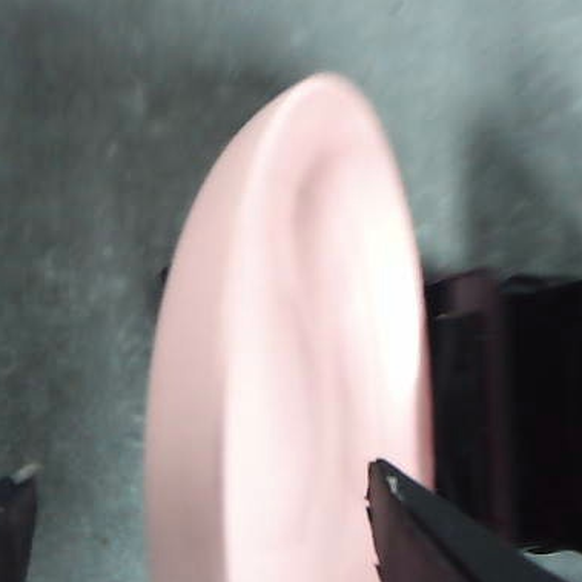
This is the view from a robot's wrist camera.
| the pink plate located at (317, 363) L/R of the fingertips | Right. |
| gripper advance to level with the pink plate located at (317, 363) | 110 mm. |
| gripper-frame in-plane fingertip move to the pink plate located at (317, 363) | 37 mm to the right and 26 mm down. |
